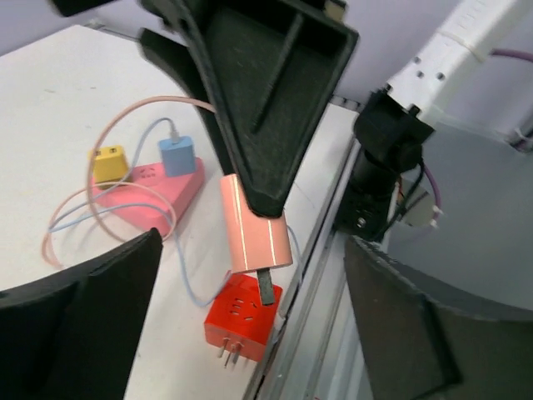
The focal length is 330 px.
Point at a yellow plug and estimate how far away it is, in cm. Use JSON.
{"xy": [112, 167], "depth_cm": 39.2}
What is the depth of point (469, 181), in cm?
54.2
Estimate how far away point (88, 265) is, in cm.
10.2
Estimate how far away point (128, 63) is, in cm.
67.8
